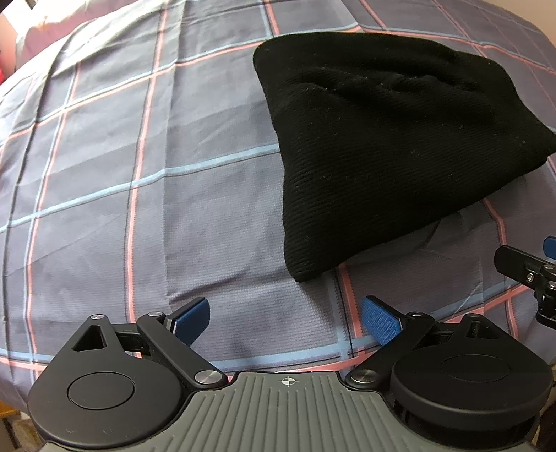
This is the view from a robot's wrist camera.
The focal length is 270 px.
Query: what depth is the grey-blue plaid sheet at (98,193) at
Use a full sentence.
Result: Along the camera's viewing axis, the grey-blue plaid sheet at (98,193) is 8.4 inches out.
Query: what is distance of the black pants at (376,144) to the camera
Use a full sentence.
Result: Looking through the camera, the black pants at (376,144) are about 5.5 inches away.
Query: How far back from the lens is pixel (148,203)? Use a full sentence.
Result: The camera's distance to pixel (148,203) comes out to 7.9 inches.
Query: Between pixel (425,189) and pixel (106,159), which is further from where the shot was taken? Use a full sentence.
Result: As for pixel (106,159) and pixel (425,189), the farther away is pixel (106,159).
